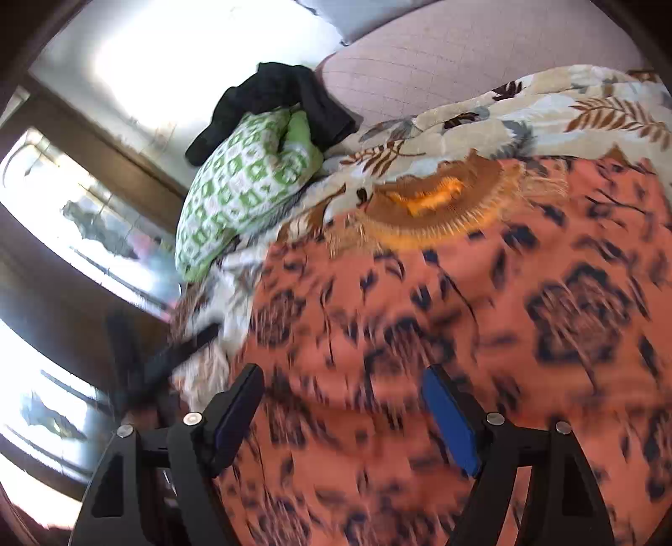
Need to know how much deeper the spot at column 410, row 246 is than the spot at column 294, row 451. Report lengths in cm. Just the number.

5.3

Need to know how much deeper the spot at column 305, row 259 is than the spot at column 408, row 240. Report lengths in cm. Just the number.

8.4

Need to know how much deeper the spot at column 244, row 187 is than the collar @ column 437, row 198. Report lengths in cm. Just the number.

18.0

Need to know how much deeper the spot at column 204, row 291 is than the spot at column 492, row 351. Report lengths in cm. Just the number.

49.2

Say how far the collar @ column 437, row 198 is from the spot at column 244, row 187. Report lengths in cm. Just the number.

33.5

